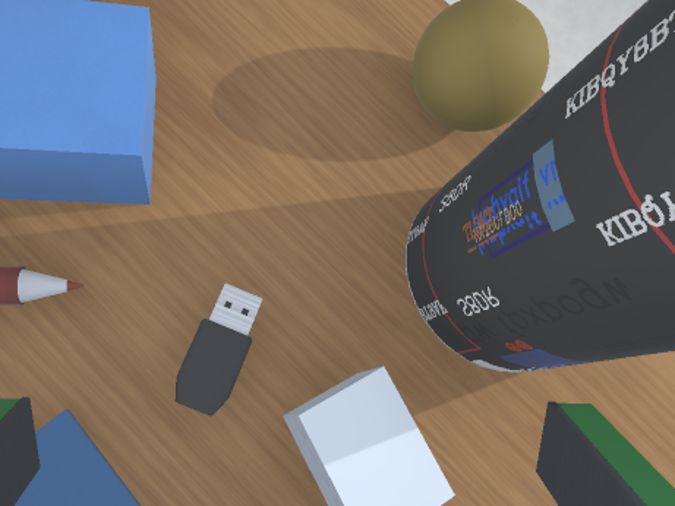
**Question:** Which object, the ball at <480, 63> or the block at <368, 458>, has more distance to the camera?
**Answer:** Farther: the ball

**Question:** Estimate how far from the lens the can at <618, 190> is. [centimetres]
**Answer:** About 9.0 cm from the camera.

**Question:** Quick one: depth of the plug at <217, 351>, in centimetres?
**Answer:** Roughly 14.3 cm.

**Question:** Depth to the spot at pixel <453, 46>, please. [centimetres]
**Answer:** Close to 16.2 cm.

